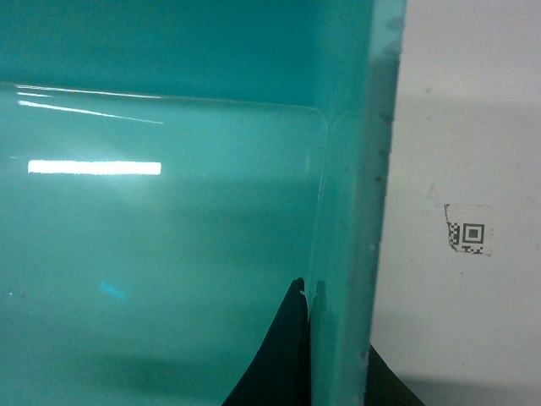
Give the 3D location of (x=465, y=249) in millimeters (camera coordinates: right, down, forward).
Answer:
(76, 16, 136)

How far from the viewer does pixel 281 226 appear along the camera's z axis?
0.443 ft

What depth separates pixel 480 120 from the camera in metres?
0.140

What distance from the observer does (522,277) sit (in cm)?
13.5

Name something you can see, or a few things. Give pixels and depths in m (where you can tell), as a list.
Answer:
- small QR sticker (467, 228): 0.137 m
- box wall (352, 211)

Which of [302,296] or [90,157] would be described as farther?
[90,157]

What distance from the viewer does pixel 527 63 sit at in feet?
0.455

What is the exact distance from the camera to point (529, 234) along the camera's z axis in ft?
0.444

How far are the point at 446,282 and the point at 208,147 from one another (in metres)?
0.111

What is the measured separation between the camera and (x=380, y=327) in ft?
0.448

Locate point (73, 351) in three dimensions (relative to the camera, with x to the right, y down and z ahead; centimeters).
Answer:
(-9.1, 6.3, 15.0)

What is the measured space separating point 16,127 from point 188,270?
0.096m

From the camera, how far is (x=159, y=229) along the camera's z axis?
139 millimetres

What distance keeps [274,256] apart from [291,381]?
7.3 cm

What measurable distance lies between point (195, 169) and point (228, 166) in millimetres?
14

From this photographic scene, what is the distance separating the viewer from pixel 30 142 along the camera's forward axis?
0.143 m

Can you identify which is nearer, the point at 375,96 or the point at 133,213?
the point at 375,96
